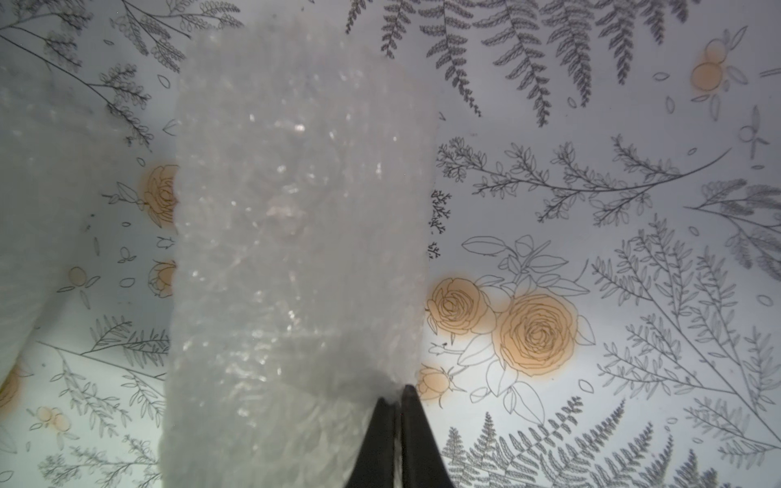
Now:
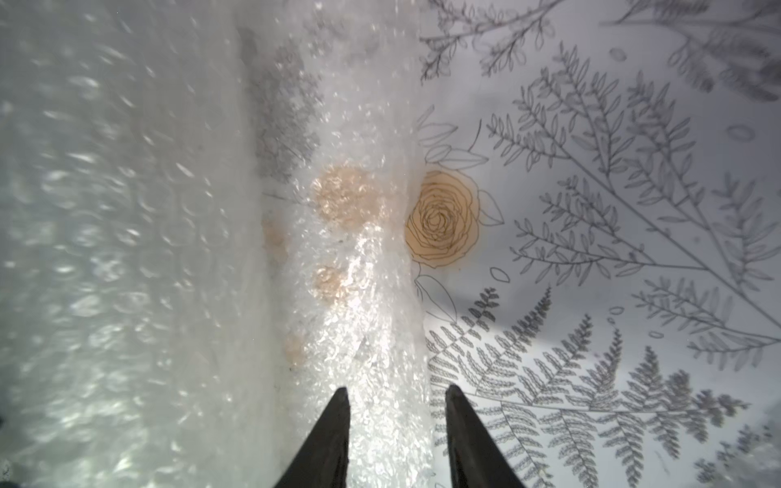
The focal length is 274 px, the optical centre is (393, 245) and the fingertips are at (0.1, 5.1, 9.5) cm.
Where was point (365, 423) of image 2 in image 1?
out of view
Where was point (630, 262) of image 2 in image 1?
[685, 384]
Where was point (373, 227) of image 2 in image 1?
[478, 334]
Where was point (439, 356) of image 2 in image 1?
[523, 454]
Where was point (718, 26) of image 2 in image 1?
[758, 226]
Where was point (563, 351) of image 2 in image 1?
[629, 452]
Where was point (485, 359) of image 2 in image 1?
[564, 457]
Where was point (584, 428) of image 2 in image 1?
out of view
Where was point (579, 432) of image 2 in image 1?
out of view
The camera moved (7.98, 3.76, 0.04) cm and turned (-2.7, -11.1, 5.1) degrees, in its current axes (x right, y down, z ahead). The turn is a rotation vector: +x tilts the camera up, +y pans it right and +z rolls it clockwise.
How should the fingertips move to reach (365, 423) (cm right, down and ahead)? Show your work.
In image 1: out of view, so can't triangulate
Depth by eye ≈ 13.9 cm
Right of the camera ≈ -1.4 cm
Down from the camera ≈ 8.4 cm
From the fingertips = (right, down, depth) − fingertips = (-1.4, 8.4, 13.9) − (0.1, 5.1, 9.5) = (-1.5, 3.3, 4.4) cm
Between the fingers? no
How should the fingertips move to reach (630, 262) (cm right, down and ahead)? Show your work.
In image 1: (685, 384)
Lens distortion: small
Corrected for the turn = (685, 384) rotated by (2.7, 11.1, -5.1) degrees = (835, 370)
Disparity in x = 835 − 630 = 205 px
Pixels from centre = 835 − 393 = 442 px
Depth = (focal length × move right − pixels from centre × move ahead) ÷ disparity = (274 × 7.98 − 442 × 0.04) ÷ 205 = (2186.52 − 17.68) ÷ 205 = 2168.84 ÷ 205 = 10.6 cm
Right of the camera = (x − centre x) × depth ÷ focal length = (630 − 393) × 10.6 ÷ 274 = 9.2 cm
Down from the camera = (y − centre y) × depth ÷ focal length = (262 − 245) × 10.6 ÷ 274 = 0.7 cm
From the fingertips = (right, down, depth) − fingertips = (9.2, 0.7, 10.6) − (0.1, 5.1, 9.5) = (9.1, -4.4, 1.1) cm
Between the fingers? no
